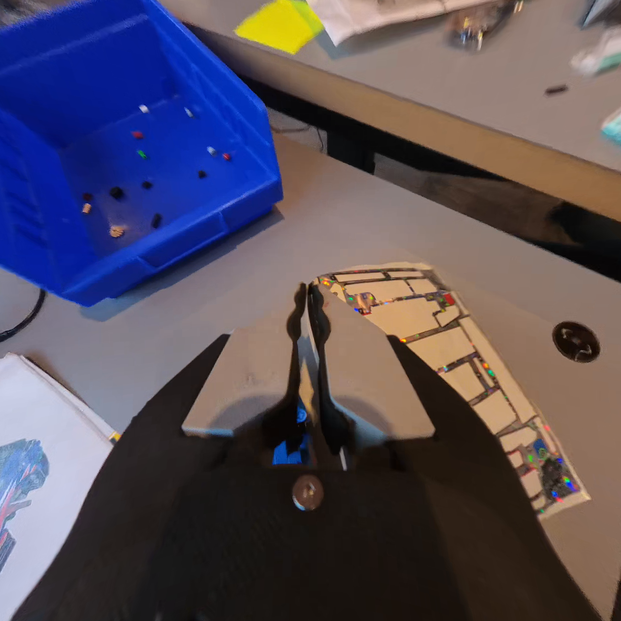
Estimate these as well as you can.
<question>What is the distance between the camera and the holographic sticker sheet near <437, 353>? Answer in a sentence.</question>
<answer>Along the camera's viewing axis, the holographic sticker sheet near <437, 353> is 21.0 cm out.</answer>
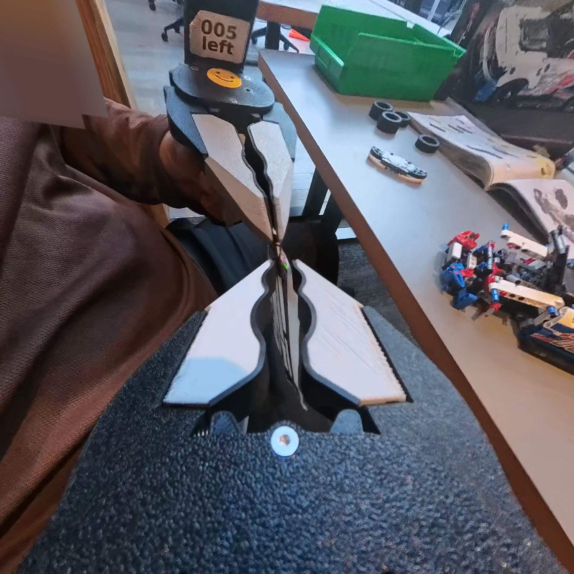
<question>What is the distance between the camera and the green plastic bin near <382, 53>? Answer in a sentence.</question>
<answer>Along the camera's viewing axis, the green plastic bin near <382, 53> is 49.8 cm out.</answer>
